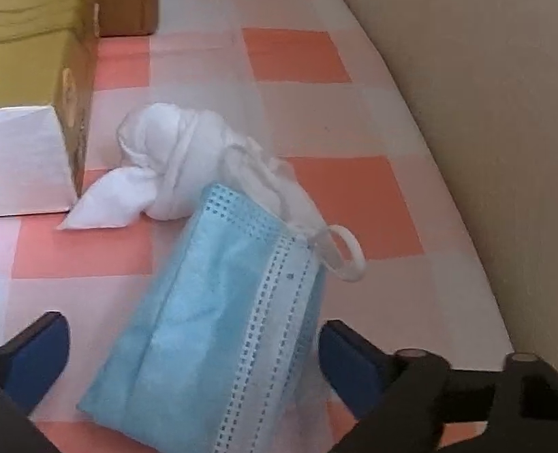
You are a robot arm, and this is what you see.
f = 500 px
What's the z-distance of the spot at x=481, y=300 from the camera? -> 19.9 cm.
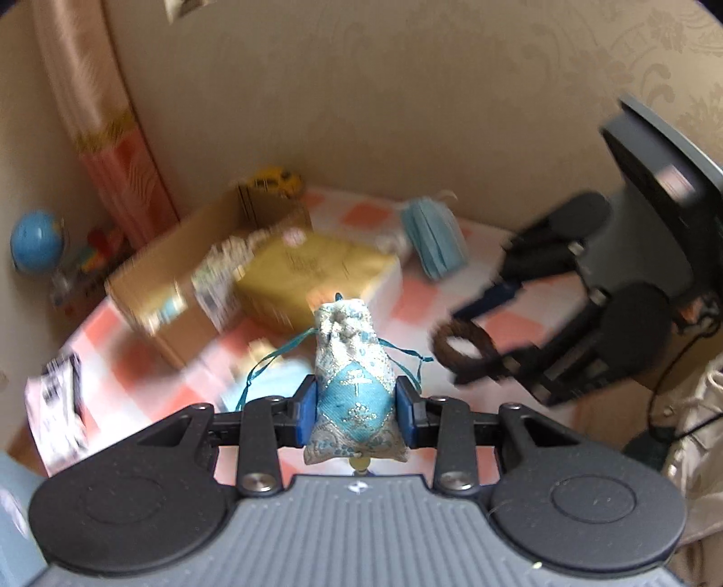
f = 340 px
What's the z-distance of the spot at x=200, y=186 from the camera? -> 71.9 cm.
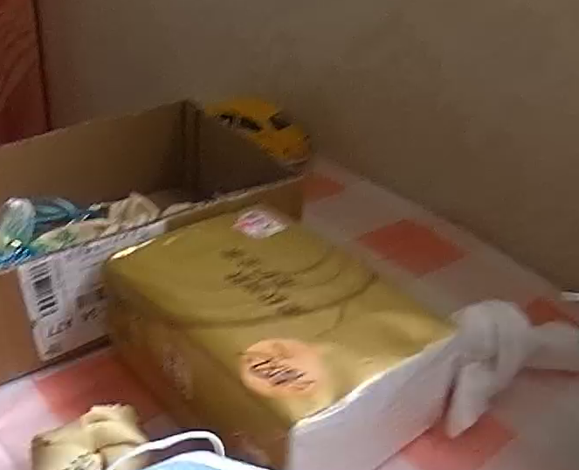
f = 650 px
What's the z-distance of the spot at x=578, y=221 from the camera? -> 39.3 cm.
